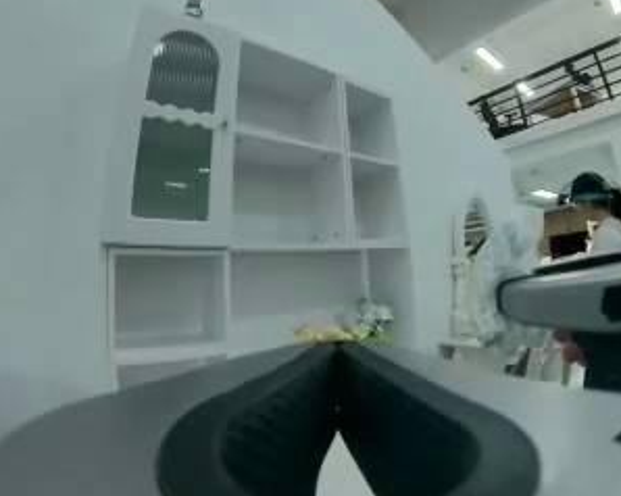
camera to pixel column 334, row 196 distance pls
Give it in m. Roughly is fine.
1.06 m
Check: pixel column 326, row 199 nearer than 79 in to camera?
yes
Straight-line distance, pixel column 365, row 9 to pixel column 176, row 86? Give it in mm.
1488 mm
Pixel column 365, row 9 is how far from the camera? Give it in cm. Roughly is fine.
153 cm
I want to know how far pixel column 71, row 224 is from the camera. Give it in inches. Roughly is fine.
31 in
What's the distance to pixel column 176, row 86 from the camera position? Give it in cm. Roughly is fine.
71 cm
